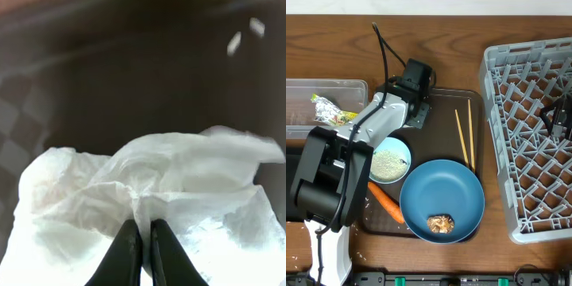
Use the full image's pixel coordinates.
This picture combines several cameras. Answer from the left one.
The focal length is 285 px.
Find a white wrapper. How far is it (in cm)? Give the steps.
Position in the image: (152, 181)
Opposite edges: (15, 207), (271, 207)
Apparent size = 271 - 15 = 256 px
Actual size ≈ 9.4 cm
Distance from the camera = focal length · actual size / apparent size = 285 · 9.4 / 256 = 10.5 cm
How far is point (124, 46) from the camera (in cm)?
10.1
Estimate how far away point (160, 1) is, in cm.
9.8
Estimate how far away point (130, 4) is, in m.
0.10
